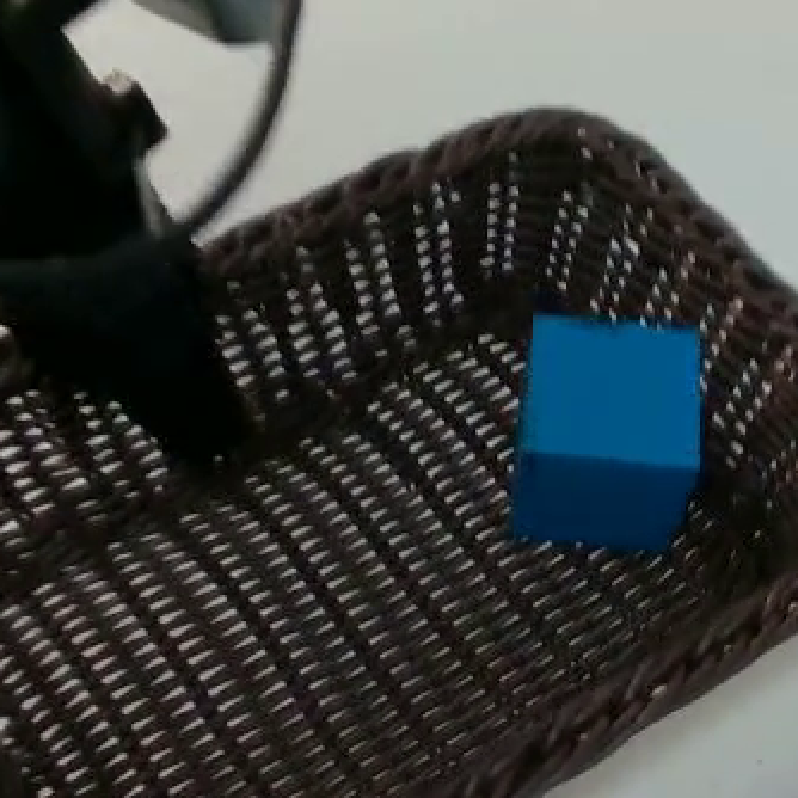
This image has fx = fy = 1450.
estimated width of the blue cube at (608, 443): 5.9 cm.
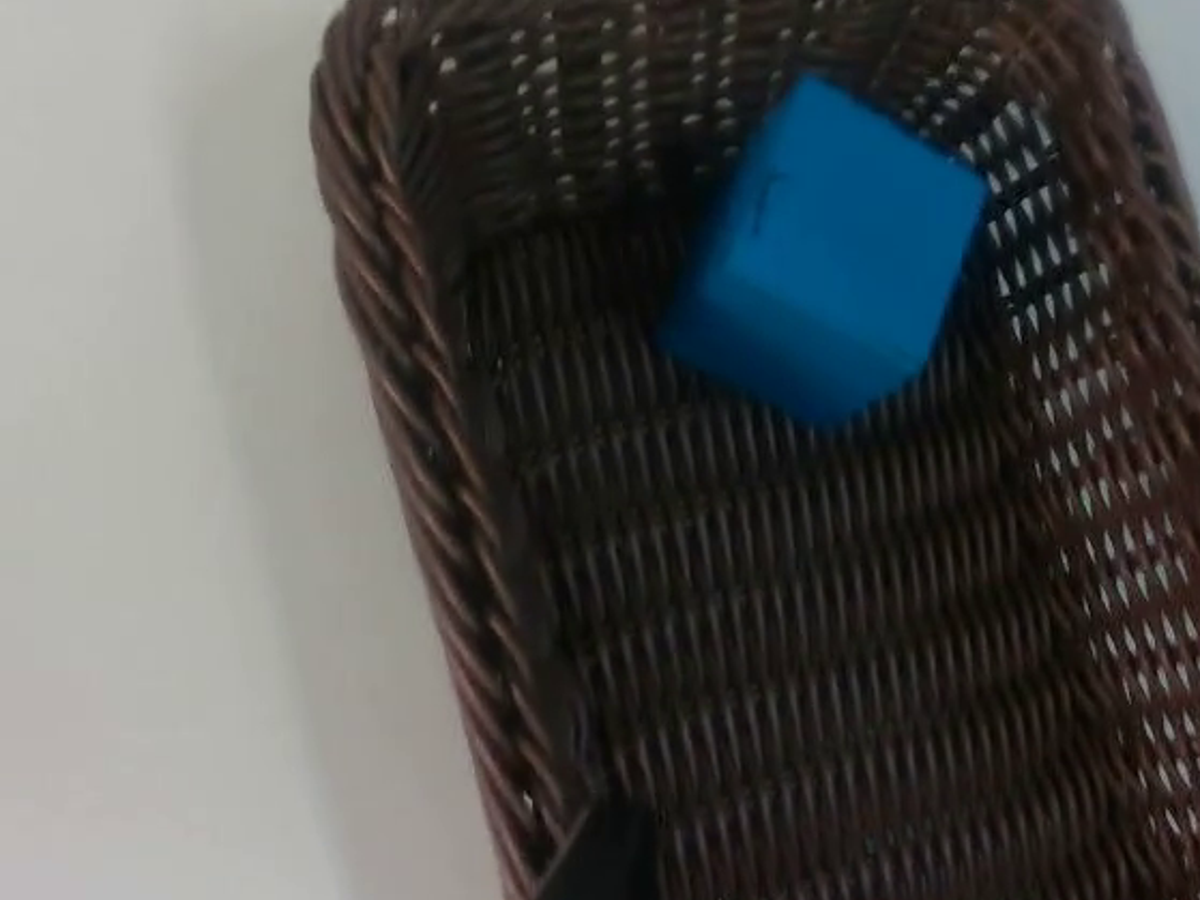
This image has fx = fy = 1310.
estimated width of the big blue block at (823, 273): 5.3 cm.
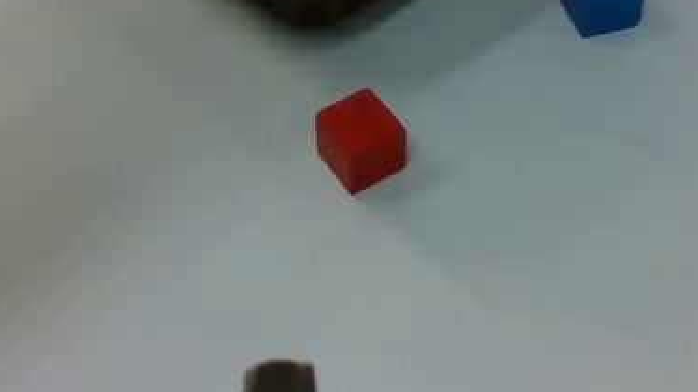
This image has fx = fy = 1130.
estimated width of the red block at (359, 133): 3.9 cm.
